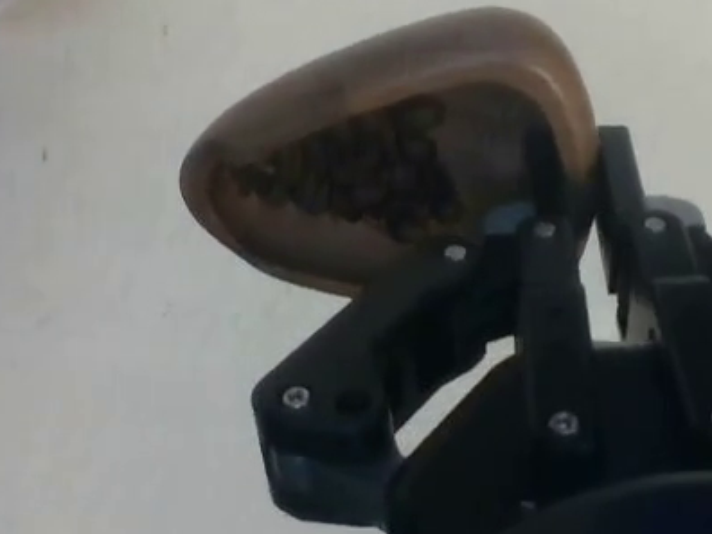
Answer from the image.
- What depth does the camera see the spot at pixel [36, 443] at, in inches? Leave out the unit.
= 21.5
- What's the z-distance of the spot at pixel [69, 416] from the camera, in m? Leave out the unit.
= 0.541
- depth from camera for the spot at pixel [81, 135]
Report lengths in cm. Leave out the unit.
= 45.4
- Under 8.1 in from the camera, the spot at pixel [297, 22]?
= Nope.
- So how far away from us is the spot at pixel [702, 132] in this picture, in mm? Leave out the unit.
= 548
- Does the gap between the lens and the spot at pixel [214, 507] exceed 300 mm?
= Yep.
